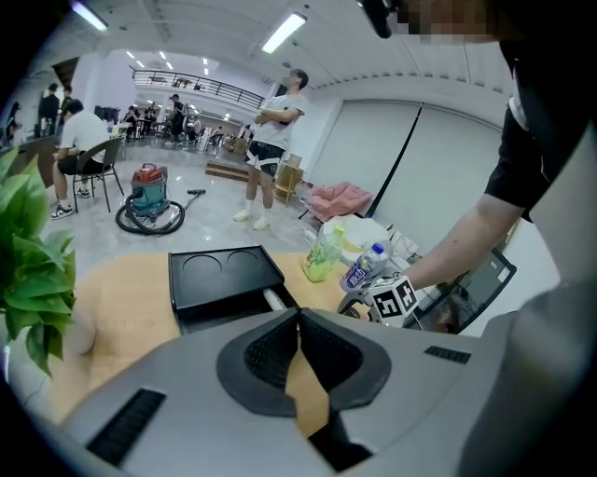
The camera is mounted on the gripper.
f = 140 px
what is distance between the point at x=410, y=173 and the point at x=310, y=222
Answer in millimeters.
Around 1725 mm

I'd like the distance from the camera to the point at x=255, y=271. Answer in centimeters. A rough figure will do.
Around 33 cm

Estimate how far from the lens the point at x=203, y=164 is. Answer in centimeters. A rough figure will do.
Around 280 cm

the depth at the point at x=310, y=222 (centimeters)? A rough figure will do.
Around 239 cm

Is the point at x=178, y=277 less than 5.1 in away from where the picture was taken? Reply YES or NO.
NO

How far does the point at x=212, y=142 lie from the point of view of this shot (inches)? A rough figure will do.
Around 154 in

